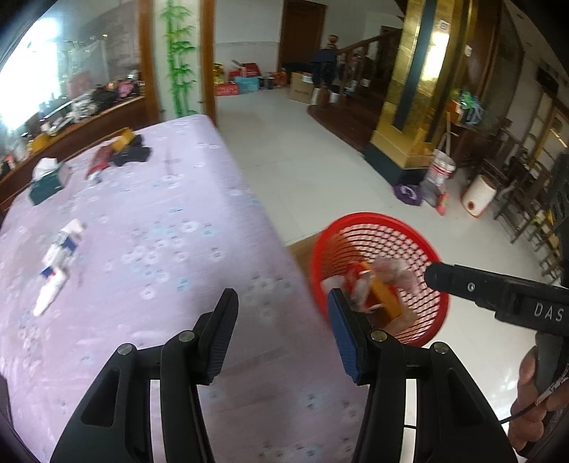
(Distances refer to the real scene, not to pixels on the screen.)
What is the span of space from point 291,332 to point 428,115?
5.966 ft

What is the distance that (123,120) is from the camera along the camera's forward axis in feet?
2.026

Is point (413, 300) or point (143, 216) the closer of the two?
point (413, 300)

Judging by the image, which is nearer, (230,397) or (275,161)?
(230,397)

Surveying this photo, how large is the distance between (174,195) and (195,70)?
0.804 metres

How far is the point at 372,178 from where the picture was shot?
1.772 m

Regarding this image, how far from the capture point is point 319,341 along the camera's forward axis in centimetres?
21.3

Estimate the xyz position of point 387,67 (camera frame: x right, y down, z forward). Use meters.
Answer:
(1.506, -2.434, 2.167)

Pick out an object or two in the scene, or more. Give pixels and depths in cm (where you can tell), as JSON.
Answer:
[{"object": "orange box", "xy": [384, 296], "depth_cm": 27.0}, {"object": "red packet", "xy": [100, 159]}, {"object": "red mesh basket", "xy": [388, 228]}, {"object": "teal tissue box", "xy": [48, 178]}, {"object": "lilac flowered cloth", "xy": [142, 228], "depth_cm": 30.1}, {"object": "red carton", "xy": [352, 276], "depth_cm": 27.8}]

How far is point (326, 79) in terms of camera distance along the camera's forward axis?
224.1 cm

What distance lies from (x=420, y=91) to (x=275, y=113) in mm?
1953

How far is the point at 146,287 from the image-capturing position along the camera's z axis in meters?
0.241

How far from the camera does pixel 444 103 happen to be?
3.724 feet

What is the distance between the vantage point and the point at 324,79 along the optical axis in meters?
2.241

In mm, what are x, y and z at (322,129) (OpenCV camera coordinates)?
(460, -1273, 2341)

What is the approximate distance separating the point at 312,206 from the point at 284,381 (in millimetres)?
1360

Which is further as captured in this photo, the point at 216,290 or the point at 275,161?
the point at 275,161

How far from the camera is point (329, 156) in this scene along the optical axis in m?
1.929
